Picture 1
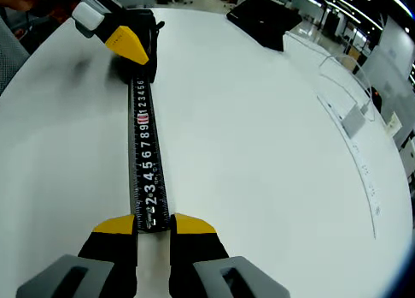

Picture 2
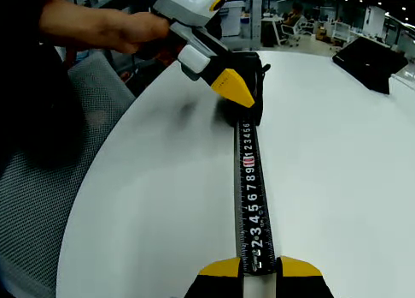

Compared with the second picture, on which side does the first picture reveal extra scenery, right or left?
right

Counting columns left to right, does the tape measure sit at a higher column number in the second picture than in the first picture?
yes

